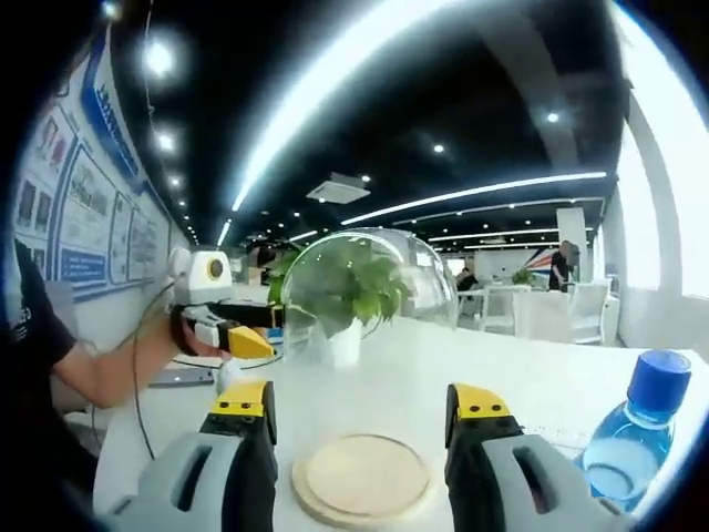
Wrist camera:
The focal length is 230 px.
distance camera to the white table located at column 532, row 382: 39 centimetres.
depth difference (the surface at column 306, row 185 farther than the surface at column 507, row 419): 391 centimetres.
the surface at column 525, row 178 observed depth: 297 centimetres.
